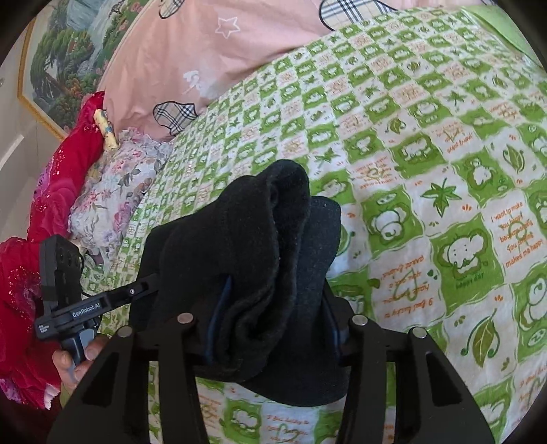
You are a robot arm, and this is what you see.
Give the depth of the spot at (282, 335) relative to the camera. [millimeters] 87
Can you tell how far the spot at (192, 360) is from the camera in millimeters? 61
In this image, is the spot at (118, 179) over 400mm away from the camera? Yes or no? Yes.
how far away is the spot at (94, 223) from the camera in this shot
[millimeters] 464
distance from camera to the spot at (129, 120) in millimeters? 528
So how far away from us is the spot at (429, 153) in this picture in millimeters? 123
